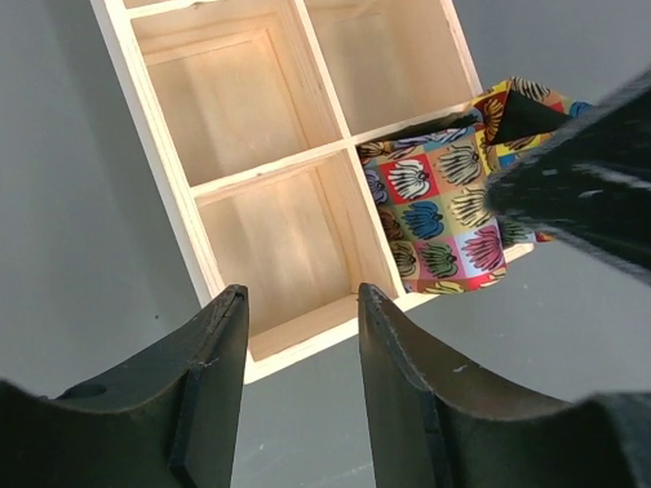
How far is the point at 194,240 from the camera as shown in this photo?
0.194 meters

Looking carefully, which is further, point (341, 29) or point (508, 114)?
point (341, 29)

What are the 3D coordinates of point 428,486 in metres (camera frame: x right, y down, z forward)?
(0.013, 0.031, 0.065)

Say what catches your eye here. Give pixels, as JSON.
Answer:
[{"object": "tie", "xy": [441, 212]}]

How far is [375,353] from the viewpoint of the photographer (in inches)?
4.39

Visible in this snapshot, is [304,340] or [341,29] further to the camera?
[341,29]

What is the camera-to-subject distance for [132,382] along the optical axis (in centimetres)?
7.8

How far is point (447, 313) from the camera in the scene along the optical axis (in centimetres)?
29.7

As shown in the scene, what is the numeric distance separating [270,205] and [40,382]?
13.5 centimetres

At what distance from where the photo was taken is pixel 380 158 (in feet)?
0.706

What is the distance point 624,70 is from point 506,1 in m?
0.105

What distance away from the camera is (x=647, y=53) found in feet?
1.212

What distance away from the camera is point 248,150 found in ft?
0.837

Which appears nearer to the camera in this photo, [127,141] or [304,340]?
[304,340]

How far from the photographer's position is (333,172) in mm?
240

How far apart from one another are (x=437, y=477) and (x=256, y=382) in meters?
0.205

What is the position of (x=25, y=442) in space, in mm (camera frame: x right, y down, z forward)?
(-24, 16, 39)

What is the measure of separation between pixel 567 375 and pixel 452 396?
296 millimetres
